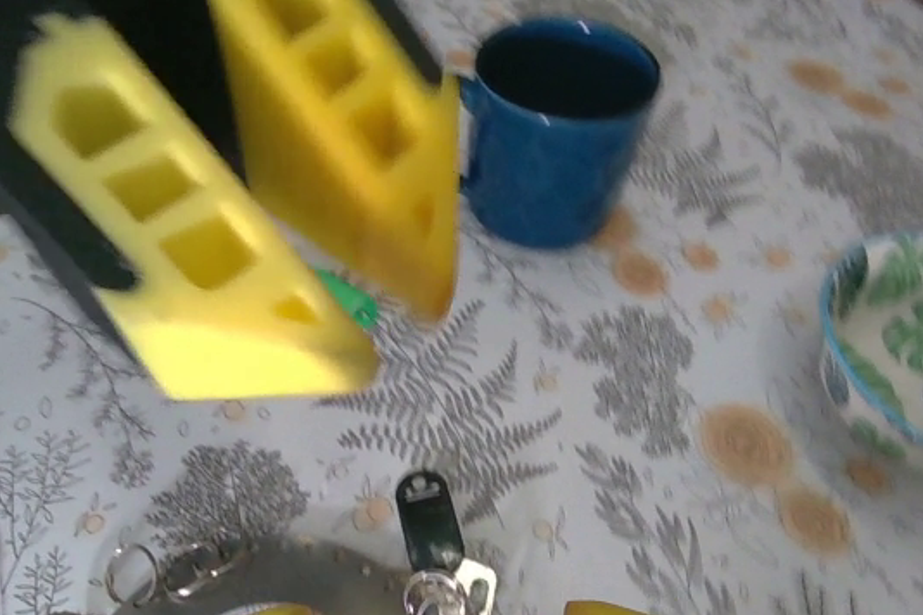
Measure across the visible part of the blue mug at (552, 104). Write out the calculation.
True span ≈ 11.4 cm
Edge pixels: (504, 237), (583, 21)
Span in pixels = √((583 − 504)² + (237 − 21)²) = 230 px
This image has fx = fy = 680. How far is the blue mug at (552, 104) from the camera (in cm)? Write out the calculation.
Depth = focal length × true span ÷ span in pixels = 680 × 11.4 ÷ 230 = 33.7 cm
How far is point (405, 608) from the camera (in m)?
0.254
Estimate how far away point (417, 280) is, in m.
0.111
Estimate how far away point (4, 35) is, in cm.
9.1
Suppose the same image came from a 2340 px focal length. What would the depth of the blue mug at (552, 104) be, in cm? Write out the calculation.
Depth = focal length × true span ÷ span in pixels = 2340 × 11.4 ÷ 230 = 116.0 cm
